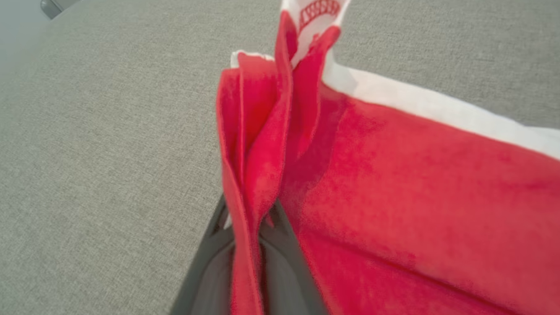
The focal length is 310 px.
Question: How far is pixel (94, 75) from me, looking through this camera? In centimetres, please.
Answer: 29.9 centimetres.

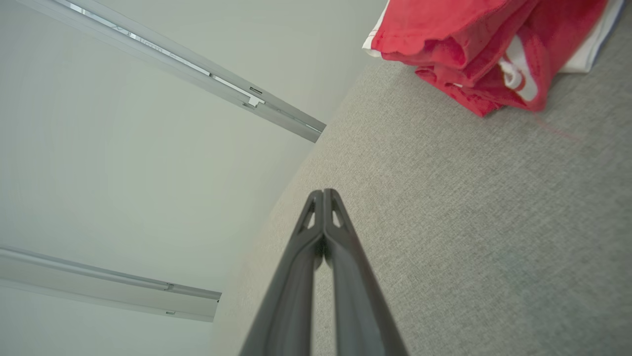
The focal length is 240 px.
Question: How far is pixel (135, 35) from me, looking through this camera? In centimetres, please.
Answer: 56.4 centimetres.

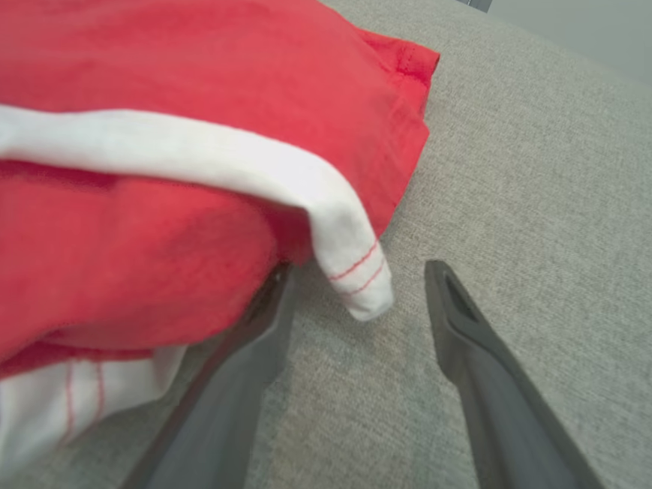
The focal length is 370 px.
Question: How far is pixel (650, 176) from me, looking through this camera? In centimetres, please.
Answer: 17.9 centimetres.

